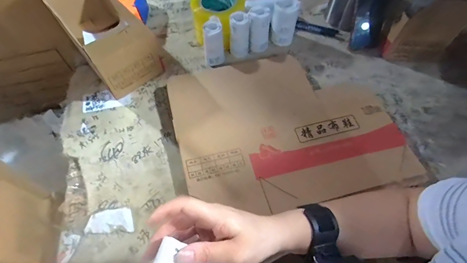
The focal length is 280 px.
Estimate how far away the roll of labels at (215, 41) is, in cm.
62.3
